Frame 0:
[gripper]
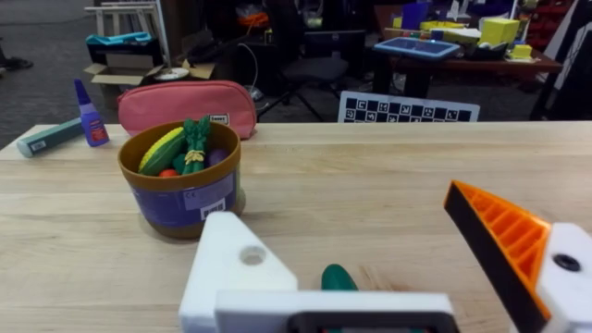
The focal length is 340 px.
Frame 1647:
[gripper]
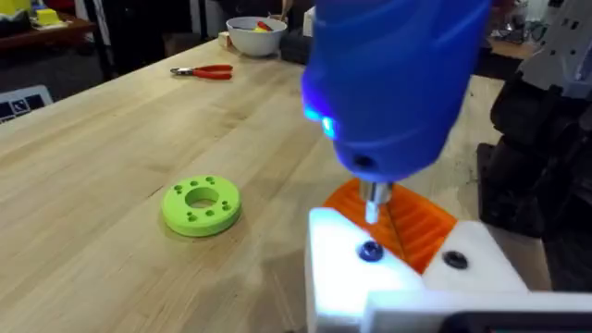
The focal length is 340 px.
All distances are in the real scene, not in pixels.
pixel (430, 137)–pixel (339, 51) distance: 0.03 m.
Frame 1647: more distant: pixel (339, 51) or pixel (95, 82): Pixel (95, 82).
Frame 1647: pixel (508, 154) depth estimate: 0.42 m.
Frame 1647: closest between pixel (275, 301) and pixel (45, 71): Pixel (275, 301).
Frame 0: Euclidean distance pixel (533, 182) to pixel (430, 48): 1.07 m.
